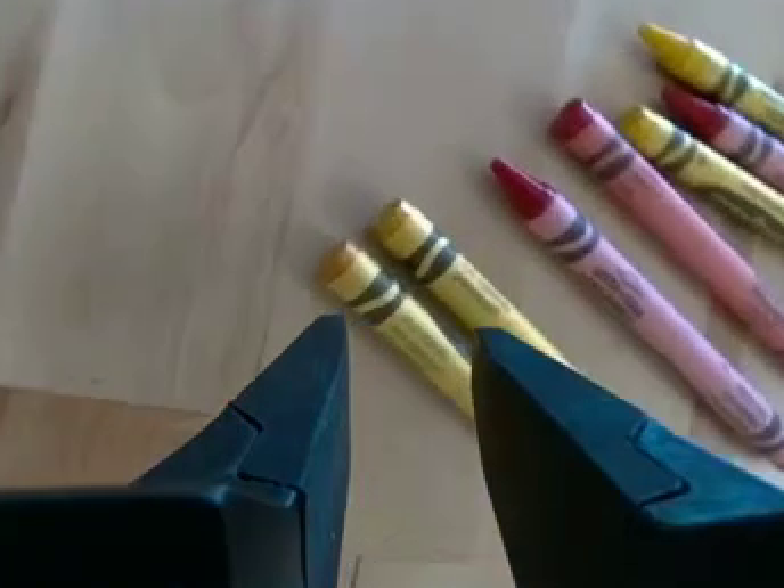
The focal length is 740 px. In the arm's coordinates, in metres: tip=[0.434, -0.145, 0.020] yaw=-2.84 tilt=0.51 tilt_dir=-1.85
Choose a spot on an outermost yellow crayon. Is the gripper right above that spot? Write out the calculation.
Outermost yellow crayon: pixel (354, 279)
Going straight down, the gripper lands at: (380, 338)
Offset right in the image ≈ -0.005 m
Offset up in the image ≈ 0.011 m
Image right, in the arm's axes = (cos(yaw), sin(yaw)) = (cos(-2.84), sin(-2.84)) = (-0.955, -0.297)
Image up, in the arm's axes = (-sin(yaw), cos(yaw)) = (0.297, -0.955)
Move = offset right · image right + offset up · image up = -0.005 · (-0.955, -0.297) + 0.011 · (0.297, -0.955) = (0.008, -0.009) m
Target = tip + move = (0.434, -0.145) + (0.008, -0.009) = (0.442, -0.154) m
Length of the move = √(0.008² + (-0.009)²) = 0.012 m
Lined up (within 0.02 m)? 0.012 < 0.02, so yes
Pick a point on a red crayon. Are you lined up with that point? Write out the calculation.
Red crayon: pixel (557, 224)
Going straight down, the gripper lands at: (380, 338)
Offset right in the image ≈ 0.033 m
Offset up in the image ≈ 0.021 m
Image right, in the arm's axes = (cos(yaw), sin(yaw)) = (cos(-2.84), sin(-2.84)) = (-0.955, -0.297)
Image up, in the arm's axes = (-sin(yaw), cos(yaw)) = (0.297, -0.955)
Move = offset right · image right + offset up · image up = 0.033 · (-0.955, -0.297) + 0.021 · (0.297, -0.955) = (-0.025, -0.030) m
Target = tip + move = (0.434, -0.145) + (-0.025, -0.030) = (0.409, -0.175) m
Length of the move = √((-0.025)² + (-0.030)²) = 0.039 m
Lined up (within 0.02 m)? 0.039 ≥ 0.02, so no
